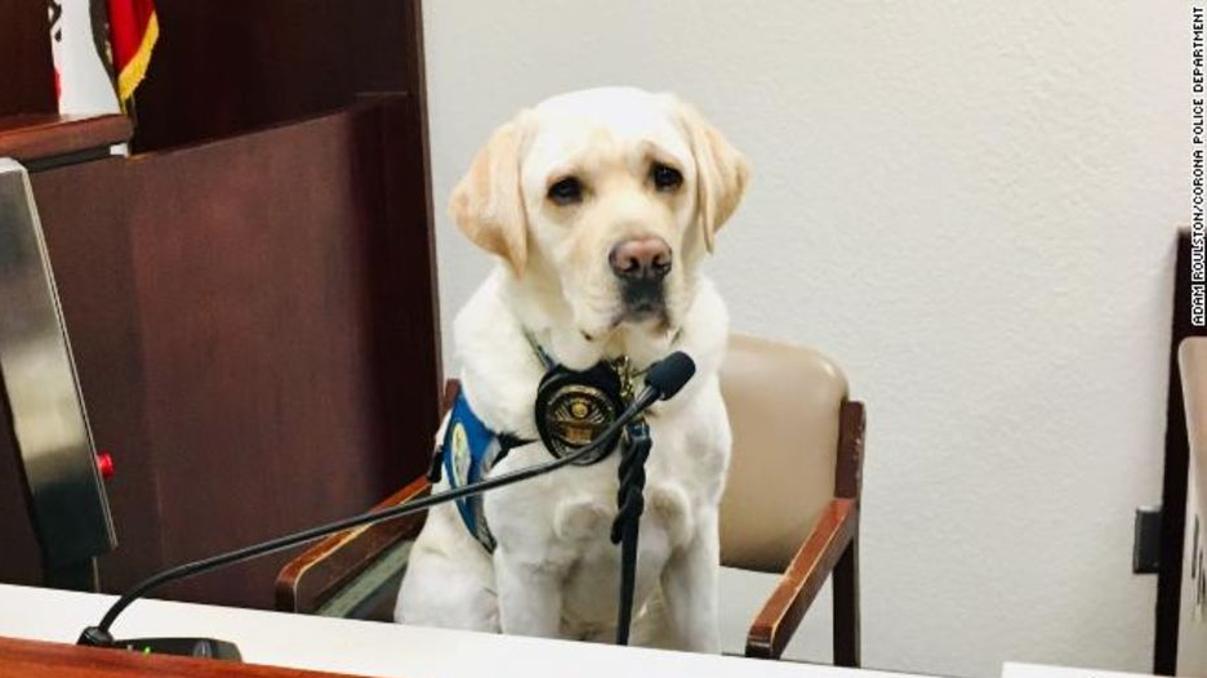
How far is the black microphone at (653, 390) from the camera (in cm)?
85.7
